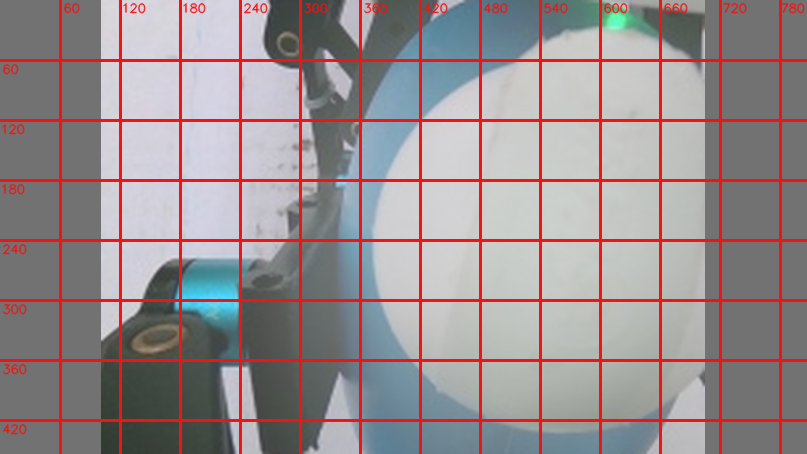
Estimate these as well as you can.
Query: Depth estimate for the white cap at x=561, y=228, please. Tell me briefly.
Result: About 57 mm.
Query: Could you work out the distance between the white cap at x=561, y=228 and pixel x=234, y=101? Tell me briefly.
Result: Best guess: 274 mm.
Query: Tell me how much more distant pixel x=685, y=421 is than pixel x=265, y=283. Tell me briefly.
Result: Close to 200 mm.
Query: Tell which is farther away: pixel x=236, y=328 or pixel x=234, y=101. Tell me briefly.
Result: Pixel x=234, y=101 is further.
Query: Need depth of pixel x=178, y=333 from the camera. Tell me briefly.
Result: 74 mm, roughly.
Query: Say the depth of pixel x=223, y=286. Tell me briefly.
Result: 85 mm or so.
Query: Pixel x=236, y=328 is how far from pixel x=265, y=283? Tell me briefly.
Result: About 8 mm.
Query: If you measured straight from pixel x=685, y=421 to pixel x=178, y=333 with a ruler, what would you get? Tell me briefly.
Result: I'd say 280 mm.
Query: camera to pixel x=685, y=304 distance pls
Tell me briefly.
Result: The depth is 59 mm.
